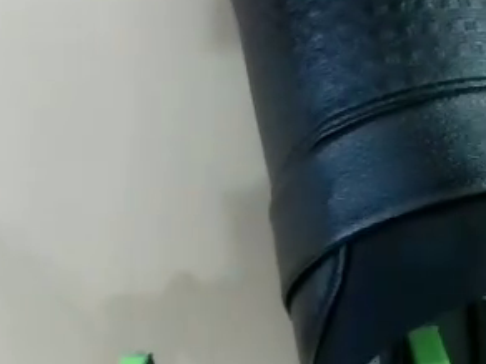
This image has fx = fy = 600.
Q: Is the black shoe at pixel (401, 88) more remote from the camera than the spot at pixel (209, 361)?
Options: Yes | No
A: No
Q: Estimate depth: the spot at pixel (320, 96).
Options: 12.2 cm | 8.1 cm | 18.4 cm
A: 12.2 cm
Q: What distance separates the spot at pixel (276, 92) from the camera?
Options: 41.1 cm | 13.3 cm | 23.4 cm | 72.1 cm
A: 13.3 cm
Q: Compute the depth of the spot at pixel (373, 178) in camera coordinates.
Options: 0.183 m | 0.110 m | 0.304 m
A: 0.110 m
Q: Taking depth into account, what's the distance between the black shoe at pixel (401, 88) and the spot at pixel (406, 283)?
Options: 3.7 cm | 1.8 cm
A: 3.7 cm
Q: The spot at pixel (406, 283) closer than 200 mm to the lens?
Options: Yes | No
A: Yes
